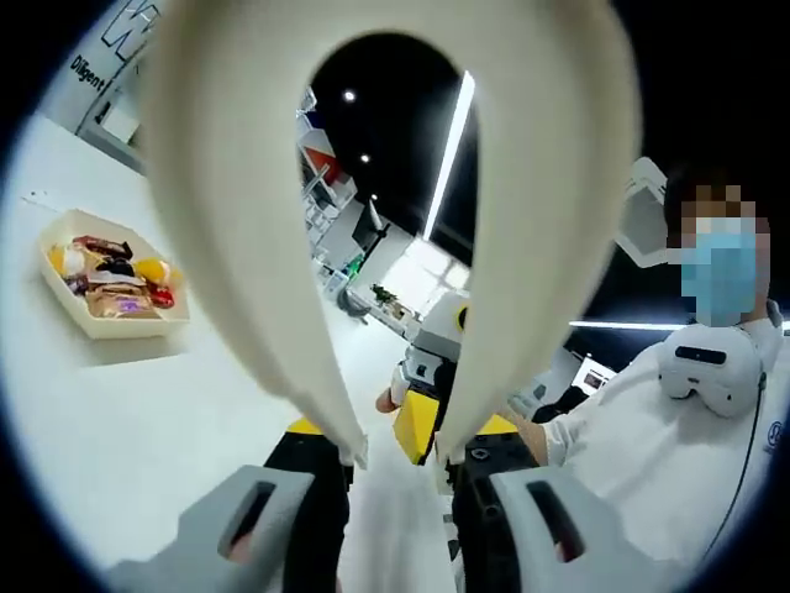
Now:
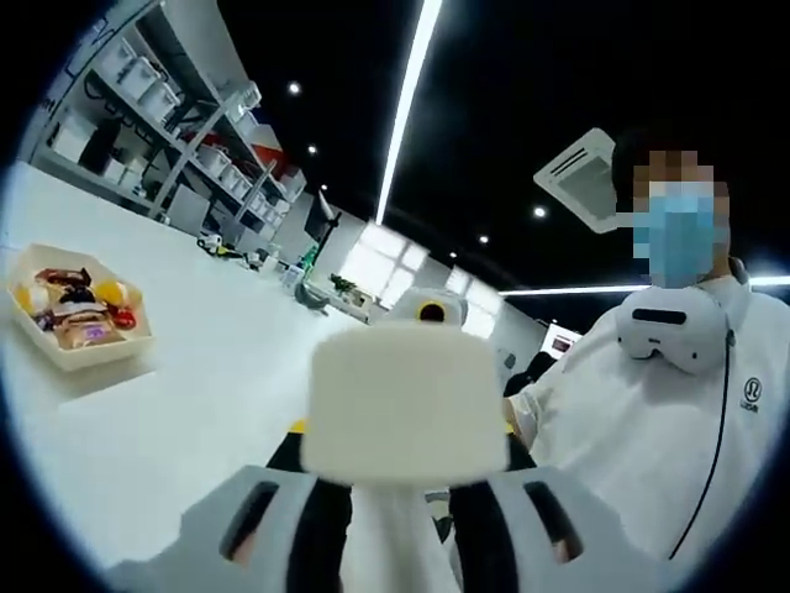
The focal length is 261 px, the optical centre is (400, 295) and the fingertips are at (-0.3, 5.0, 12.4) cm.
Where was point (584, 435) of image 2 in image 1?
[612, 472]
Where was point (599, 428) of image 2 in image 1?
[628, 465]
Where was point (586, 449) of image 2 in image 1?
[613, 486]
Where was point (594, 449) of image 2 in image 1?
[621, 486]
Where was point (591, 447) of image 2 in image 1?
[618, 485]
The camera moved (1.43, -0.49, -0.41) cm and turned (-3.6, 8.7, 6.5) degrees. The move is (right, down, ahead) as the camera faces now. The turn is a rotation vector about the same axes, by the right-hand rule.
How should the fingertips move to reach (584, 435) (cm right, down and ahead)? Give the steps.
In image 1: (612, 472)
Lens distortion: too large to triangulate
Estimated depth ≈ 21.9 cm
Right of the camera ≈ 21.8 cm
Down from the camera ≈ 16.6 cm
Offset = (right, down, depth) - fingertips = (21.8, 16.6, 21.9) - (-0.3, 5.0, 12.4) = (22.1, 11.6, 9.5) cm
If I closed now, would that point be between the fingertips? no
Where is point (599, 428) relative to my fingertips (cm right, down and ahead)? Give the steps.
In image 1: (628, 465)
Lens distortion: too large to triangulate
Estimated depth ≈ 20.6 cm
Right of the camera ≈ 22.9 cm
Down from the camera ≈ 15.2 cm
Offset = (right, down, depth) - fingertips = (22.9, 15.2, 20.6) - (-0.3, 5.0, 12.4) = (23.2, 10.2, 8.2) cm
If I closed now, would that point be between the fingertips? no
